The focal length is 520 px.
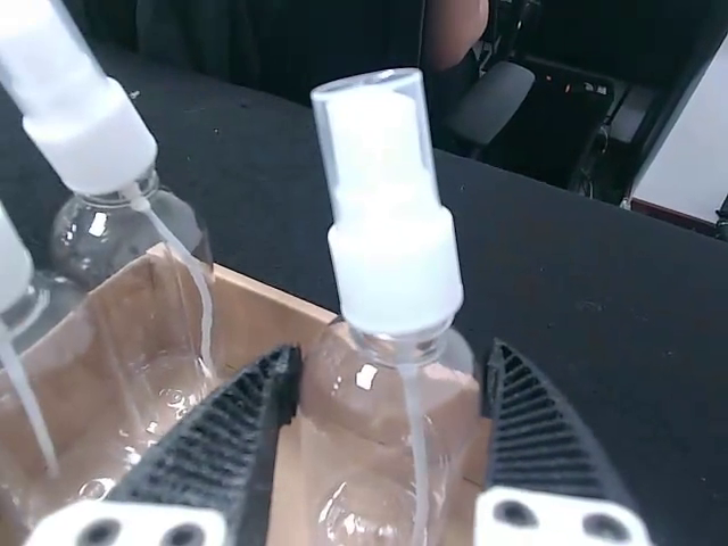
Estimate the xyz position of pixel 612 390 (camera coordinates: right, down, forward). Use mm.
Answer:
(107, 51, 217)

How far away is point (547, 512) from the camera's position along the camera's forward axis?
74 mm

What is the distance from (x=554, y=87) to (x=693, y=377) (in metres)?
1.323

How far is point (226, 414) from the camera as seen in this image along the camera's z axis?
0.324ft

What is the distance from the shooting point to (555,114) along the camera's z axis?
1378 mm

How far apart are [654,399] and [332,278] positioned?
148 mm

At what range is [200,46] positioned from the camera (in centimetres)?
37.9

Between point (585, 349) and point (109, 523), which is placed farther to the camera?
point (585, 349)

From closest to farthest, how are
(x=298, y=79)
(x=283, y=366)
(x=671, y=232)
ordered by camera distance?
(x=283, y=366) → (x=671, y=232) → (x=298, y=79)

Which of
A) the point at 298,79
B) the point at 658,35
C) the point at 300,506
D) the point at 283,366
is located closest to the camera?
the point at 283,366

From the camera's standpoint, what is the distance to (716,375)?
0.749 feet

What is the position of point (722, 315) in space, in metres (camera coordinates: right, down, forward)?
(0.179, 0.023, 0.253)

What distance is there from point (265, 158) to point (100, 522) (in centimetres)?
24.7

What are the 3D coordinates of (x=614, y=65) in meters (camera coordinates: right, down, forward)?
(0.655, -0.520, 1.321)

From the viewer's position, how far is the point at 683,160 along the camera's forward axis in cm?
137.8

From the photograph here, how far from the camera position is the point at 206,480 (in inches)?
3.30

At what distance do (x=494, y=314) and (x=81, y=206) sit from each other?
179mm

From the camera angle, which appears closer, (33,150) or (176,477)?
(176,477)

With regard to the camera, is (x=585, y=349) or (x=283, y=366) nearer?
(x=283, y=366)

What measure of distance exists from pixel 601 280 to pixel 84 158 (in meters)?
0.237

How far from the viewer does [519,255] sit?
26.6 centimetres

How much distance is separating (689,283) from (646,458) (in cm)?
11.1

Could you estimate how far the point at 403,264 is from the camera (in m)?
0.100
